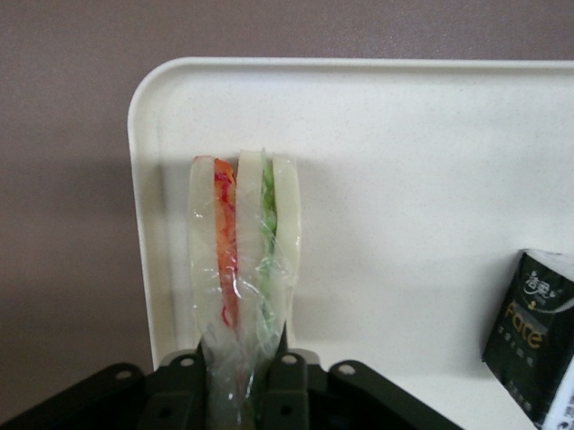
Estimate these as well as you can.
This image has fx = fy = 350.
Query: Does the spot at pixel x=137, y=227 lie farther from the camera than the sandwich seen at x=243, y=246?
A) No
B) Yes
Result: B) Yes
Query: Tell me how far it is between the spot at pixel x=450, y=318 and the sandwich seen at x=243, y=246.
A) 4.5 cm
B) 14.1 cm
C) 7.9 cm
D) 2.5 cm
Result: B) 14.1 cm
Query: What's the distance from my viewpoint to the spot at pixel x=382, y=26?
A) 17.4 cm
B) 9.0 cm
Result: A) 17.4 cm
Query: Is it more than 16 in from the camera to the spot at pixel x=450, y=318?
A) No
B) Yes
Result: A) No
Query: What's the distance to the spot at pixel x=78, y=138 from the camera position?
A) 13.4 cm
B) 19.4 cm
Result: B) 19.4 cm
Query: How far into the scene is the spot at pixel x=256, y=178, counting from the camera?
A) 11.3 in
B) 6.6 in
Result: B) 6.6 in
